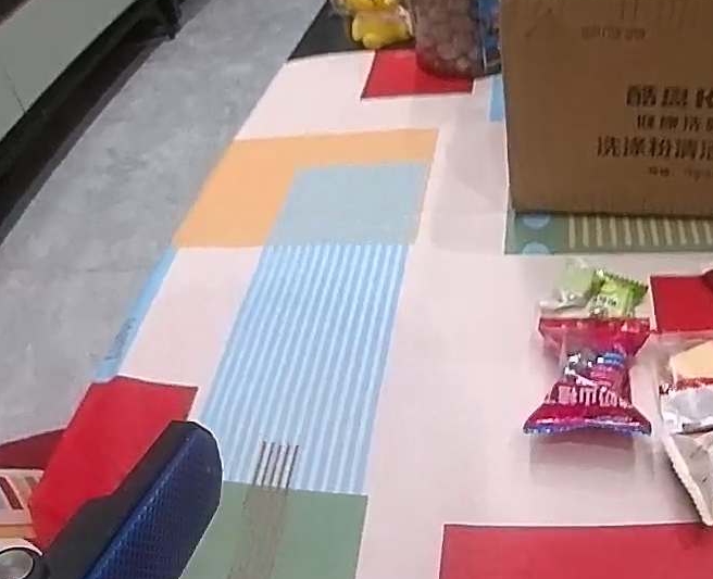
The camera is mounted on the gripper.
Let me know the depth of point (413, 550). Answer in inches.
11.3 in
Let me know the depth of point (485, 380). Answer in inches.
13.4 in
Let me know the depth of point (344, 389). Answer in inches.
14.1 in
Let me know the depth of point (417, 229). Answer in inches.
16.9 in
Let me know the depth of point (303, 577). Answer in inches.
11.4 in
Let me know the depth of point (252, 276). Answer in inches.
17.1 in
